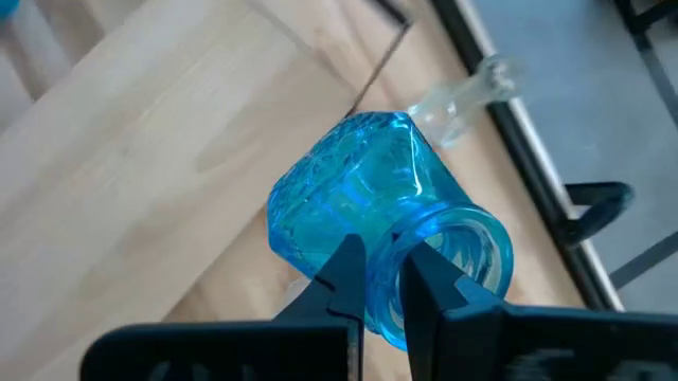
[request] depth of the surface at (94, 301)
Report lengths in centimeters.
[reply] 28.2 cm
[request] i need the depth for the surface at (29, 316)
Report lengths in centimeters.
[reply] 27.5 cm
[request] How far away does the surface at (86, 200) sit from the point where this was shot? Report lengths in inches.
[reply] 11.2 in
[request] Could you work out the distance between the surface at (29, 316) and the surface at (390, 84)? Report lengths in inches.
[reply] 15.3 in
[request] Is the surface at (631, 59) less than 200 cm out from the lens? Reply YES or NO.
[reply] YES
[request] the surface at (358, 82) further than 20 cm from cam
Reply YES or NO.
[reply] YES
